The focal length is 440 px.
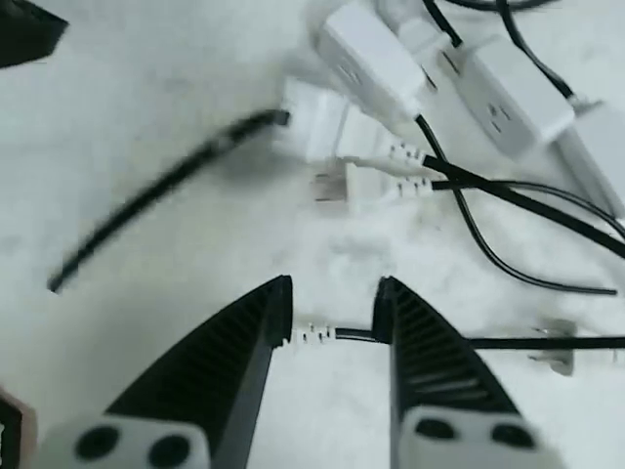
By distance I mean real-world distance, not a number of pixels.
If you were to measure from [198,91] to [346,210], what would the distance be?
0.096m

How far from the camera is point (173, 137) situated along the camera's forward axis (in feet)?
0.730

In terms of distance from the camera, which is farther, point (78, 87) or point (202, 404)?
point (78, 87)

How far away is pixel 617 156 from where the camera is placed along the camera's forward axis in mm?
181

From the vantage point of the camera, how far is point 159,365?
0.309ft

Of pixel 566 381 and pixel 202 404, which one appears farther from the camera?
pixel 566 381

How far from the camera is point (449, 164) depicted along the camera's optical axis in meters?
0.204

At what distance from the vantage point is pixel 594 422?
0.665 ft

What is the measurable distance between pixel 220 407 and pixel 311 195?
0.470ft

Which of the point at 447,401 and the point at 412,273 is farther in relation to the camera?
the point at 412,273

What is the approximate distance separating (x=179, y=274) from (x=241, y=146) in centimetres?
7.0

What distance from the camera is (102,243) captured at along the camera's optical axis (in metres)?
0.218

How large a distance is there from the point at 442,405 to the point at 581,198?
17.1cm

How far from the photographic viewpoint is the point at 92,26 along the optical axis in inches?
9.11

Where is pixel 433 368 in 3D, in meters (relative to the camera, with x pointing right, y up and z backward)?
(0.027, -0.030, -0.094)

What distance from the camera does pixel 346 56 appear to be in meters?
0.208

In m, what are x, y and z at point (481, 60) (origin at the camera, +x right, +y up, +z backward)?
(0.074, 0.071, -0.188)

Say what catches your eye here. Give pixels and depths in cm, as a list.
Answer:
- slotted socket [508, 97]: 18.3 cm
- two-prong plug [365, 174]: 20.2 cm
- long socket [365, 53]: 20.2 cm
